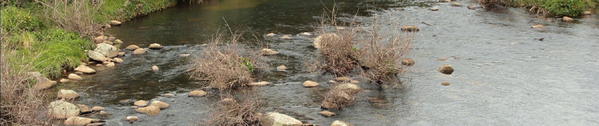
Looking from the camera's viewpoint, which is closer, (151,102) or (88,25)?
(151,102)

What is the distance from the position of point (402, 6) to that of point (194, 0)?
362 inches

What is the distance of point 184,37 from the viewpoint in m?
18.0

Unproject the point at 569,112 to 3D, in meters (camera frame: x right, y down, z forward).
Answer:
(5.05, 0.92, 10.78)

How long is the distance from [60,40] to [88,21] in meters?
1.06

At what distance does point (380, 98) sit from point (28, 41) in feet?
28.8

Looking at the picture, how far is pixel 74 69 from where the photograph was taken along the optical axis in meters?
14.1

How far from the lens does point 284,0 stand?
2589 cm

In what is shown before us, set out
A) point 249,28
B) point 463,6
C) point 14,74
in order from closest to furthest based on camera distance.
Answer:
point 14,74, point 249,28, point 463,6

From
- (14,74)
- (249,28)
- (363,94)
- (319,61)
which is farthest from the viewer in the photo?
(249,28)

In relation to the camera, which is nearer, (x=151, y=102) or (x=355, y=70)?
(x=151, y=102)

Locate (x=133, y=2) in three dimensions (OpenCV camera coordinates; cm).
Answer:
(-633, -230, 2200)

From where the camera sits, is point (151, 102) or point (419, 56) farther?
point (419, 56)

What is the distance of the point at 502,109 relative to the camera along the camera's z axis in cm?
1095

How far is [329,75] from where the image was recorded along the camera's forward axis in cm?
1352

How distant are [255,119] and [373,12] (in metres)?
13.6

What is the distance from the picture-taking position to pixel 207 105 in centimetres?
1124

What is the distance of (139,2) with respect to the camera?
2231cm

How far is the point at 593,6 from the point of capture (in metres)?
22.2

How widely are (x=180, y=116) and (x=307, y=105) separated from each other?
96.2 inches

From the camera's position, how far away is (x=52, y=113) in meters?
8.88

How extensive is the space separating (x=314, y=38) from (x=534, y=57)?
19.5 feet

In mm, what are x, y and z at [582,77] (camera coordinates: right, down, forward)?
(6461, 327, 13148)
